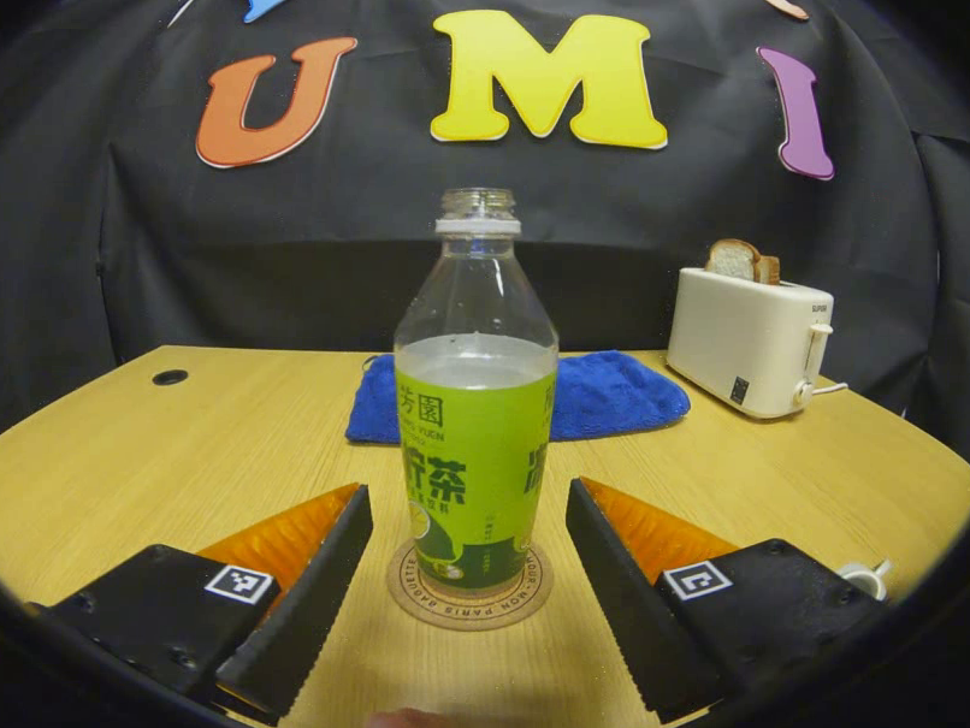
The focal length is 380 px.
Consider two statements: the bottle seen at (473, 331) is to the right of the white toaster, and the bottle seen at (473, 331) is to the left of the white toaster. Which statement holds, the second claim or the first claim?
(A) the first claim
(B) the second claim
B
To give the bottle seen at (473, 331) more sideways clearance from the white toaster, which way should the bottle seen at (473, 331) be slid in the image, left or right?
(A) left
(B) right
A
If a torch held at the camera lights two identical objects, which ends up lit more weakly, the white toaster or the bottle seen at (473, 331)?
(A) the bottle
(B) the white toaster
B
